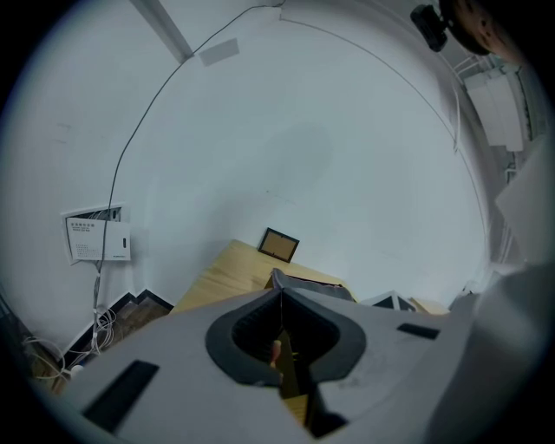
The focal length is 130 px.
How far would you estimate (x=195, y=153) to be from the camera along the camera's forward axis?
46.9 centimetres

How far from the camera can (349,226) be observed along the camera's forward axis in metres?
0.552

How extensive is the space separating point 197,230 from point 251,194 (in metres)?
0.297

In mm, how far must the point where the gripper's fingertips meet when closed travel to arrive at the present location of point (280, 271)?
204

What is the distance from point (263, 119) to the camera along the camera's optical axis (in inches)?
17.86

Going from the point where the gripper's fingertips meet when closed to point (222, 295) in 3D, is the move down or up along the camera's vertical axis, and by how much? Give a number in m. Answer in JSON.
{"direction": "down", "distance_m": 0.112}

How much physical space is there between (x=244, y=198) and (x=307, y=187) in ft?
0.845

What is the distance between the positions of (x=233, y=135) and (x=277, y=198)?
321 mm

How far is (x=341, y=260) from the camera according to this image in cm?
58.4

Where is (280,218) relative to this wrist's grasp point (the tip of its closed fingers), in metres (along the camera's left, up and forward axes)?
(0.000, 0.067, 0.429)

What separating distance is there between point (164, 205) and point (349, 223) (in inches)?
34.12

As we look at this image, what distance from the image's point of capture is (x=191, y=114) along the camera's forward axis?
42.6cm

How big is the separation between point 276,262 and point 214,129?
619 mm

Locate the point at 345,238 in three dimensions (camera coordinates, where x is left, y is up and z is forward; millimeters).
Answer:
(-309, -77, 563)

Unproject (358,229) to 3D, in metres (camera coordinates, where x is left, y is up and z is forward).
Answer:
(-0.373, -0.034, 0.556)

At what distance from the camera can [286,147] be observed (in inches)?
18.97

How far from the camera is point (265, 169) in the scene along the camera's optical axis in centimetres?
49.7

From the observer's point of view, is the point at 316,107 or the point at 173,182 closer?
the point at 316,107

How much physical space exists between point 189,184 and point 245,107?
411 mm

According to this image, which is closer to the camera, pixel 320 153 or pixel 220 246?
pixel 320 153

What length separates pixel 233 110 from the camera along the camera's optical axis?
1.442 ft

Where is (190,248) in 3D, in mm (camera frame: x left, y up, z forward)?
(423, -126, 551)

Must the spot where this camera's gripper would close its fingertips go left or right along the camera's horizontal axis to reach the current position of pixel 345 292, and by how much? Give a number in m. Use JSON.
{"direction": "right", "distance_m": 0.186}

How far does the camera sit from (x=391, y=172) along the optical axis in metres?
0.504
